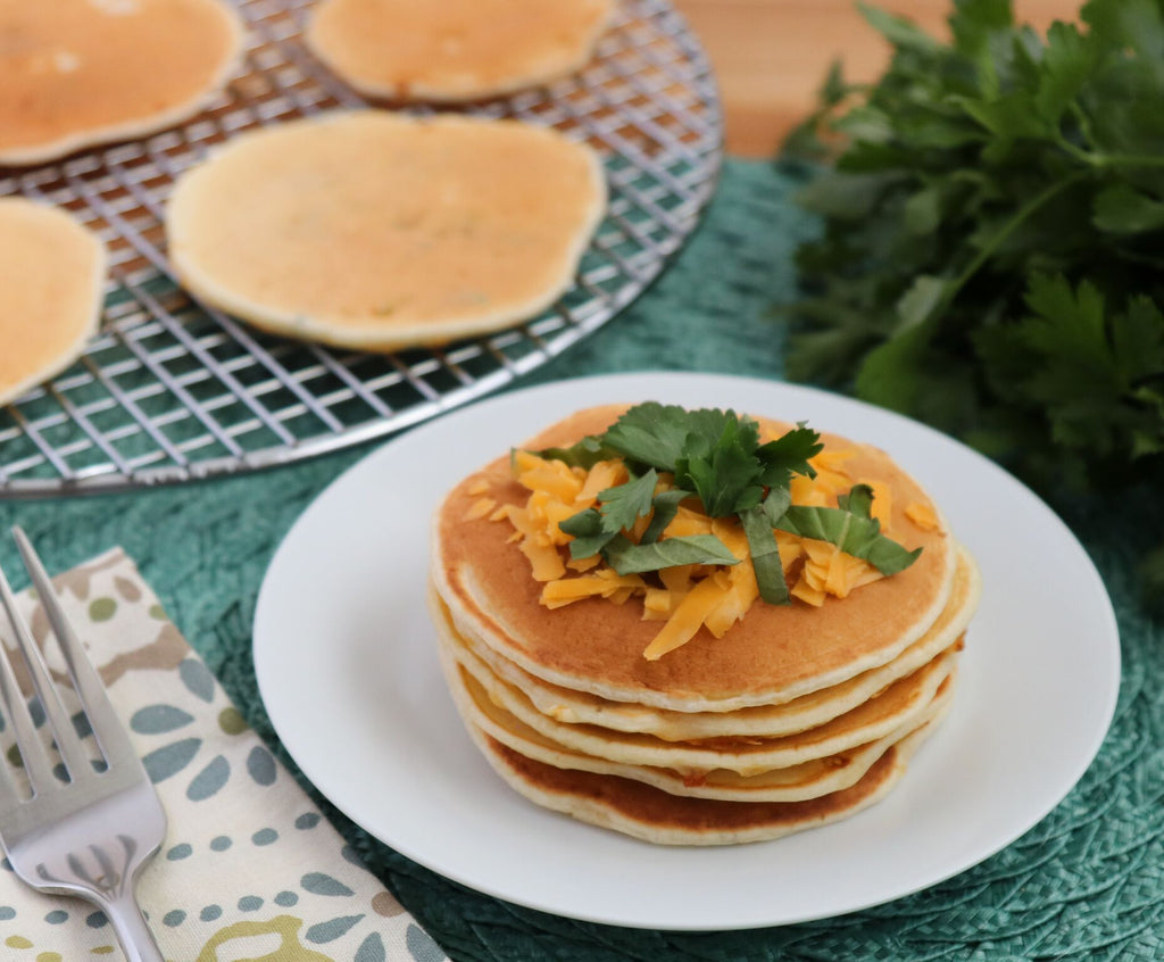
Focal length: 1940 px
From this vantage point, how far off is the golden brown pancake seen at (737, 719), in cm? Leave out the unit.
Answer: 39.3
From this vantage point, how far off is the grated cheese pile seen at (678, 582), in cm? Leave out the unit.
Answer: 40.2
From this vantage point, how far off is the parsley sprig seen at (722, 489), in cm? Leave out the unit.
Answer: 40.4
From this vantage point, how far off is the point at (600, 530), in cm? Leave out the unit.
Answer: 40.4
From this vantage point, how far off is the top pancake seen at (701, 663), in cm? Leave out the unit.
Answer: 39.2
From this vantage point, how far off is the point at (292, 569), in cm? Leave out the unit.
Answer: 45.8
